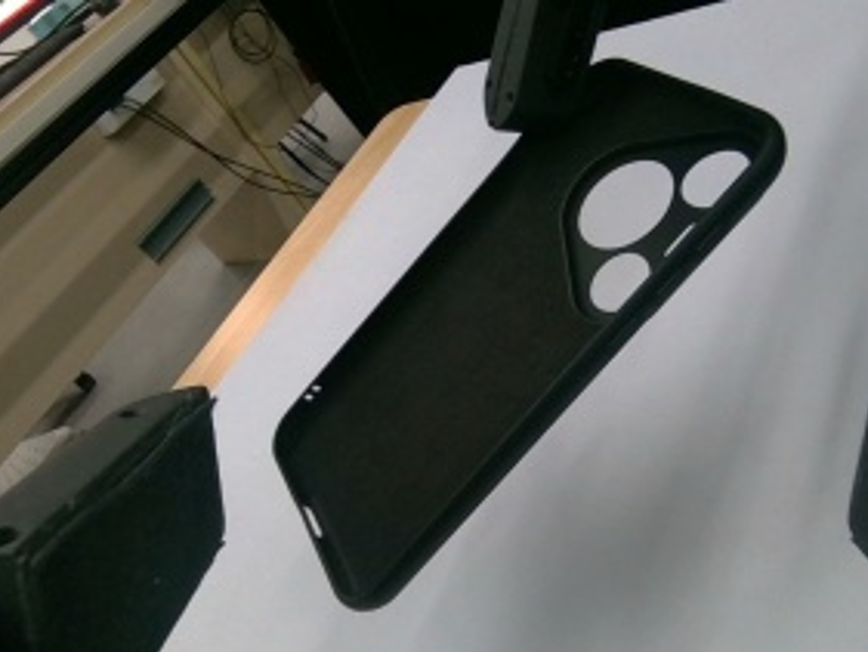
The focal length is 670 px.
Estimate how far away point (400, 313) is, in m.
0.22
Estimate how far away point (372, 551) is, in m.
0.19
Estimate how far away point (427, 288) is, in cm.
21.8
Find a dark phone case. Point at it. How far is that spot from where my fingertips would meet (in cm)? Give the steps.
Where the fingertips would meet: pixel (519, 413), depth ≈ 11.4 cm
Dark phone case: pixel (486, 341), depth ≈ 19.4 cm
Ahead = object depth − fingertip depth = 19.4 − 11.4 = 8.0 cm
Right of the fingertips ≈ -0.3 cm
Down from the fingertips ≈ -1.6 cm
Total distance = √(ahead² + right² + down²) = √(8.0² + (-0.3)² + (-1.6)²) = 8.2 cm
